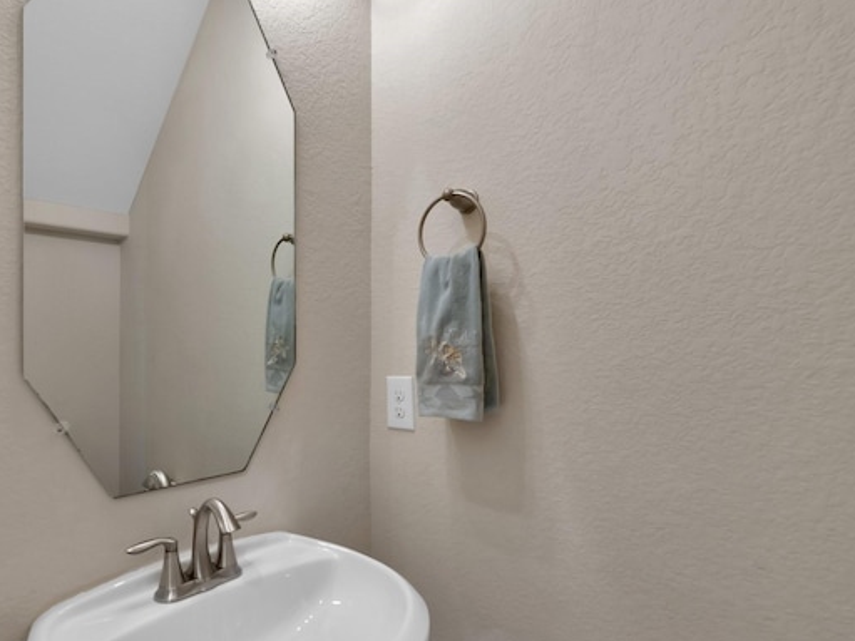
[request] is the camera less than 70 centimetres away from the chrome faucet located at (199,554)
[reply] No.
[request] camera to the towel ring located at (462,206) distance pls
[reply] 105.1 centimetres.
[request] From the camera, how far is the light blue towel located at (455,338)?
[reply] 99.1 centimetres.
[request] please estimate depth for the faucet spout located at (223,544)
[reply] 93.7 centimetres.
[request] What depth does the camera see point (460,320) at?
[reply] 98.8 centimetres.
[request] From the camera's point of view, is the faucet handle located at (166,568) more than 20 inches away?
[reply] Yes.
